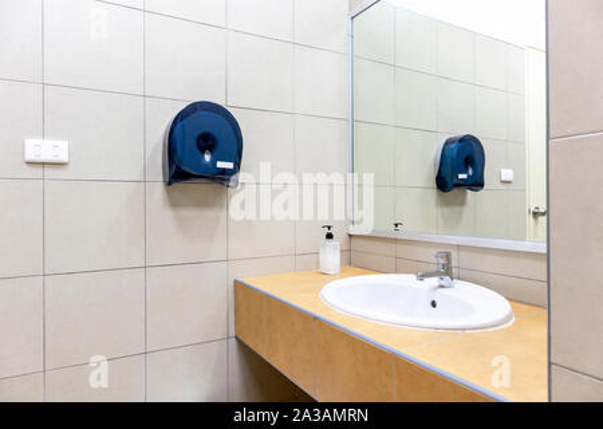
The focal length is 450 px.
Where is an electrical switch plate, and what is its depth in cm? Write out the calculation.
Position in the image: (47, 152)
Edge pixels: (26, 149), (69, 153)
Span in the image = sqrt((69 - 26)**2 + (153 - 149)**2) = 43 px
Real span ~ 11.9 cm
Depth = focal length * real span / span in the image = 450 * 11.9 / 43 = 124.5 cm
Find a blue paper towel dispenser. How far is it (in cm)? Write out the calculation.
Position in the image: (203, 146)
Edge pixels: (185, 181), (223, 107)
Span in the image = sqrt((223 - 185)**2 + (181 - 107)**2) = 83 px
Real span ~ 24.7 cm
Depth = focal length * real span / span in the image = 450 * 24.7 / 83 = 133.9 cm
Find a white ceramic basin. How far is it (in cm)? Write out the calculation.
Position in the image: (418, 302)
Edge pixels: (320, 292), (512, 313)
Span in the image = sqrt((512 - 320)**2 + (313 - 292)**2) = 193 px
Real span ~ 54.2 cm
Depth = focal length * real span / span in the image = 450 * 54.2 / 193 = 126.4 cm
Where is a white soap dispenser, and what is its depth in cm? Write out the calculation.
Position in the image: (330, 254)
Edge pixels: (328, 225), (331, 274)
Span in the image = sqrt((331 - 328)**2 + (274 - 225)**2) = 49 px
Real span ~ 16.9 cm
Depth = focal length * real span / span in the image = 450 * 16.9 / 49 = 155.2 cm
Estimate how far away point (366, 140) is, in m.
1.703
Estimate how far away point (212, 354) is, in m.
1.492
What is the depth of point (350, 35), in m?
1.755
